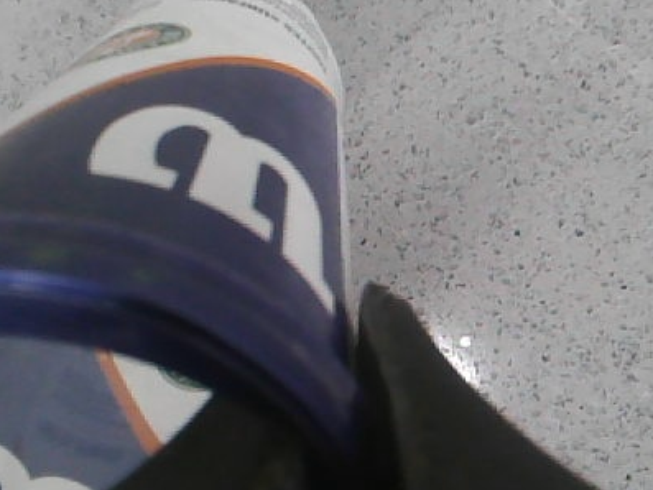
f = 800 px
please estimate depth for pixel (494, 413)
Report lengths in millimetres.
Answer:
85 millimetres.
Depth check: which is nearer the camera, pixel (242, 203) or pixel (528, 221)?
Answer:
Pixel (242, 203).
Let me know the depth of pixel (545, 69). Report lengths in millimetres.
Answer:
302 millimetres.
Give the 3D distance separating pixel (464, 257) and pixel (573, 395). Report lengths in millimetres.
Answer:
62 millimetres.
